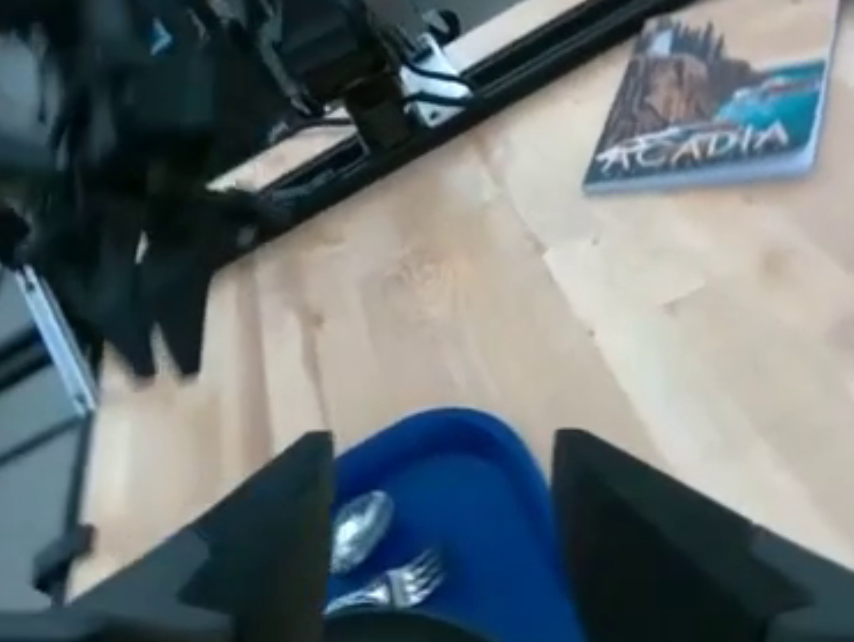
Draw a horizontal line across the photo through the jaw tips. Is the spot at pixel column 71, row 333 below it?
no
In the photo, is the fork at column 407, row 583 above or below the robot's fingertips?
below
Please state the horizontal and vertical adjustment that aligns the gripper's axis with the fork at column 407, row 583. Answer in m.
0.011 to the right, 0.217 down
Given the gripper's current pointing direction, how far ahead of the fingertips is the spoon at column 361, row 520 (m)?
0.282
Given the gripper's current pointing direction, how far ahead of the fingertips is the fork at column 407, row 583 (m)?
0.242
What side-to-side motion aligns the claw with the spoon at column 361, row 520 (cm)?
1.4 to the left
